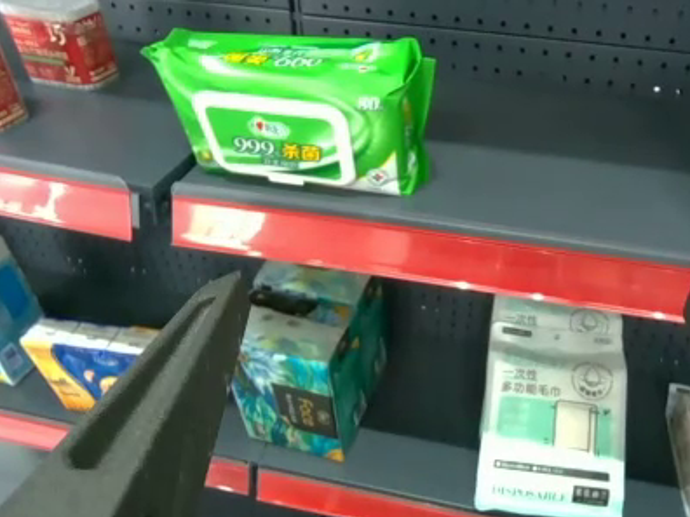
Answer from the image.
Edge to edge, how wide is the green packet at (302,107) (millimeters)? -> Around 101 millimeters
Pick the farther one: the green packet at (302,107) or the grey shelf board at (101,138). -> The grey shelf board
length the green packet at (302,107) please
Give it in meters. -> Around 0.17 meters
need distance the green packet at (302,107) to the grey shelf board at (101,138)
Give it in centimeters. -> Around 21 centimeters
